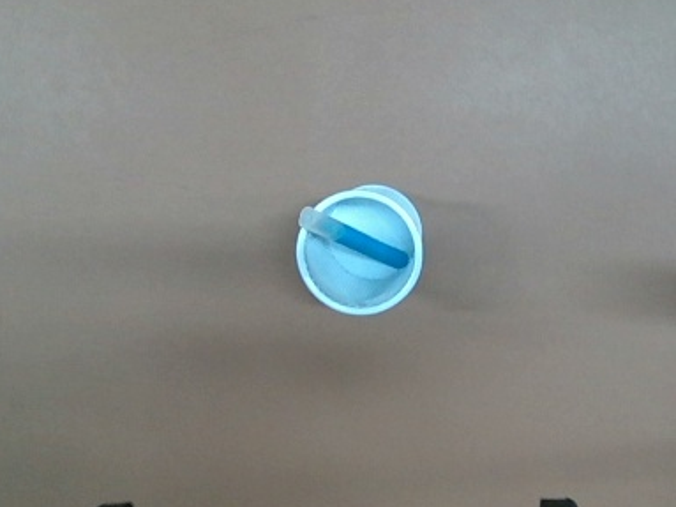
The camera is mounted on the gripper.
The blue marker at (x=366, y=246) lies at roughly 53.2 cm from the camera.
Looking through the camera, the spot at pixel (x=484, y=45) is about 54.1 cm away.
In camera coordinates, the spot at pixel (x=112, y=281) has a depth of 62.9 cm.
The distance between the lens and the spot at pixel (x=489, y=444) is 59.1 cm.
The image puts the spot at pixel (x=228, y=25) at a depth of 57.5 cm.
Seen from the camera, the spot at pixel (x=343, y=133) lies at a depth of 57.2 cm.
The camera sees the spot at pixel (x=551, y=15) at a depth of 52.9 cm.
